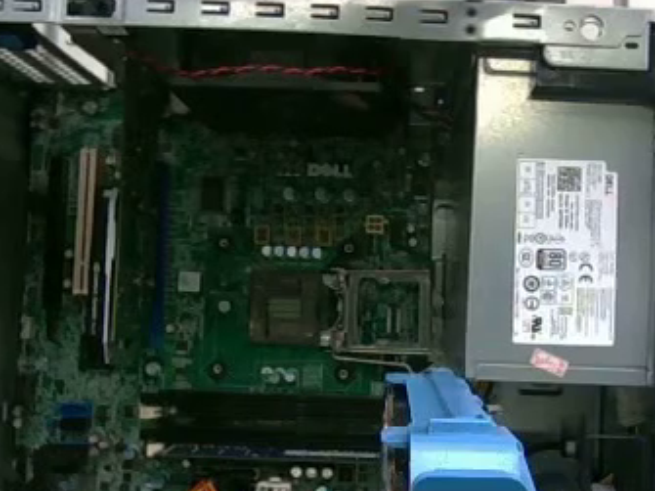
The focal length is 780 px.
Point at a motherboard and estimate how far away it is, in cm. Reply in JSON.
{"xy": [227, 278], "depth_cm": 46.4}
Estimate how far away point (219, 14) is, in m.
0.310
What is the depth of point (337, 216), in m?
0.465
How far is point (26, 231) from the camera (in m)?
0.462
